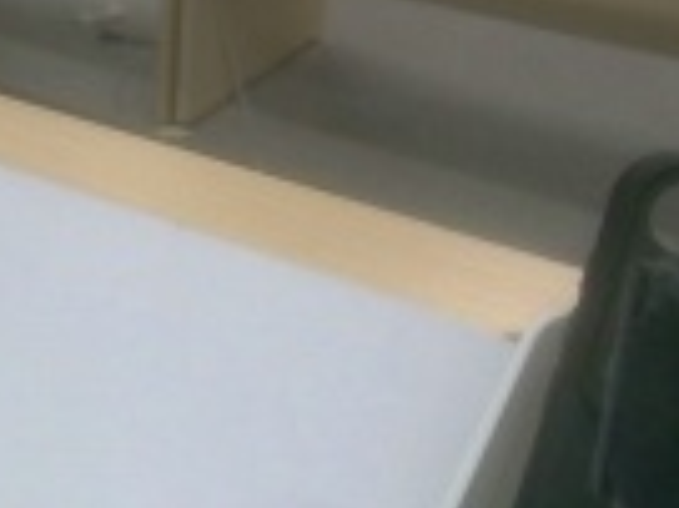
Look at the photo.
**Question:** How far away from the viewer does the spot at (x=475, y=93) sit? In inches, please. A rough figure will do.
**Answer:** Somewhere near 90 inches.

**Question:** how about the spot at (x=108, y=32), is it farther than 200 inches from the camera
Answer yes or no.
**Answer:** no

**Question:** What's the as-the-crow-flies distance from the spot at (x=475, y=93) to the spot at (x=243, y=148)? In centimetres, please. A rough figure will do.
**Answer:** roughly 55 centimetres

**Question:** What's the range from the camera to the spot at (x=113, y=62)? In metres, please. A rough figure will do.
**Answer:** The camera is 2.20 metres from the spot at (x=113, y=62).

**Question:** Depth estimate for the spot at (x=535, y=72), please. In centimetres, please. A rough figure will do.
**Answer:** Around 240 centimetres.

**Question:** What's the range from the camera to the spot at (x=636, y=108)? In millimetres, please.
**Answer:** Maybe 2303 millimetres.

